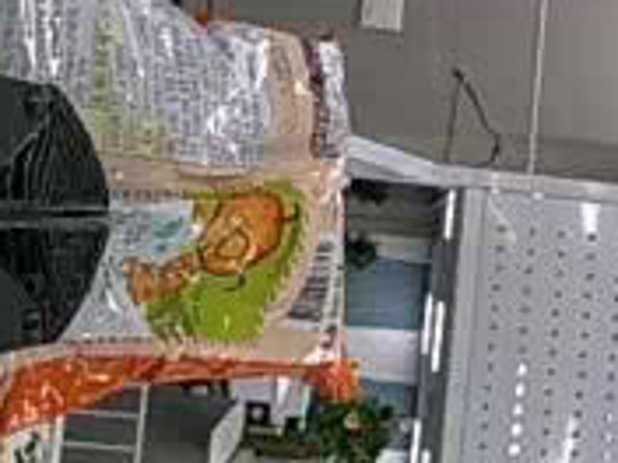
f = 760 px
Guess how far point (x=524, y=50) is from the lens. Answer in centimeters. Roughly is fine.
226 cm
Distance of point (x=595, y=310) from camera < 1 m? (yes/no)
Yes
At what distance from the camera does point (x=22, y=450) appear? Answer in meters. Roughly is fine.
0.54 m
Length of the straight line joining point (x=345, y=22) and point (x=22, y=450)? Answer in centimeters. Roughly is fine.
197 cm
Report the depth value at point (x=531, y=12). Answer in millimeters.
2268 mm
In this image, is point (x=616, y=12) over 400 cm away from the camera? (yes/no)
No
